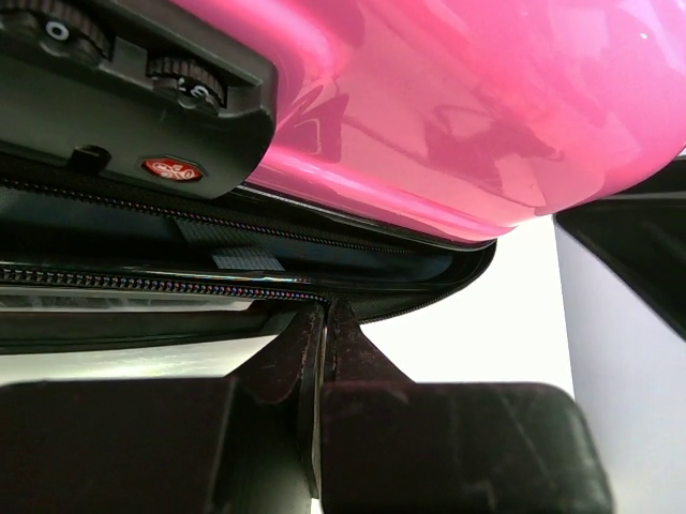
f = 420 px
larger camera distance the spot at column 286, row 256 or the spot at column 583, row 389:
the spot at column 583, row 389
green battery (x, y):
not in the image
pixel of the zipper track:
column 161, row 285
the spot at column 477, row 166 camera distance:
12.1cm
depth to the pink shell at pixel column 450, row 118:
9.9cm
